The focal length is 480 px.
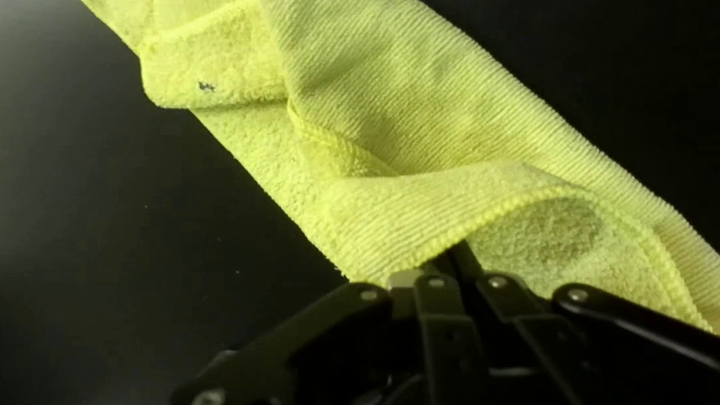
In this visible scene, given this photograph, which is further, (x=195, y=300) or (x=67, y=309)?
(x=67, y=309)

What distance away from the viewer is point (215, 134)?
0.911 feet

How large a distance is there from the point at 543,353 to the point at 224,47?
0.207m

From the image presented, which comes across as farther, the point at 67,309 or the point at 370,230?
the point at 67,309

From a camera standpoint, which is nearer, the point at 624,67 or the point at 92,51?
the point at 624,67

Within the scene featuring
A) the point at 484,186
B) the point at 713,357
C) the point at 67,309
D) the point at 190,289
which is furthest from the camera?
the point at 67,309

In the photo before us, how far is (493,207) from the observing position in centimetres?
14.9

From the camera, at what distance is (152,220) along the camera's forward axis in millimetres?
330

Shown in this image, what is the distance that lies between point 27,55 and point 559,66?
0.344 metres

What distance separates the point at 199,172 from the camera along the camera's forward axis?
0.965 ft

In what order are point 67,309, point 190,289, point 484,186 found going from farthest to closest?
1. point 67,309
2. point 190,289
3. point 484,186

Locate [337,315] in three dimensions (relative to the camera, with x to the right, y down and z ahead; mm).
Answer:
(-5, 26, 111)

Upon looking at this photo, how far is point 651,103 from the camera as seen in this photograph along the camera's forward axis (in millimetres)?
179

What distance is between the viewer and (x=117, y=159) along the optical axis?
1.068 feet

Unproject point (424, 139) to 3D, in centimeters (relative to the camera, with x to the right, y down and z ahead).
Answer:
(2.8, -2.8, 21.2)

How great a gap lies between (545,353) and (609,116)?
5.03 inches

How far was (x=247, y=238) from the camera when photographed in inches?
11.62

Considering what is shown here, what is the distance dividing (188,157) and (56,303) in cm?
24.3

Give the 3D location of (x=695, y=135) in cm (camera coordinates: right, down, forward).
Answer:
(12.1, -2.4, 17.6)

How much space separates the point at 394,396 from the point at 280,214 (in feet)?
0.642

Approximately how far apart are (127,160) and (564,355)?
30.6cm

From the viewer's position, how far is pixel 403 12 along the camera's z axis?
0.641ft

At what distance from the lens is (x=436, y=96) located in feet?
0.670
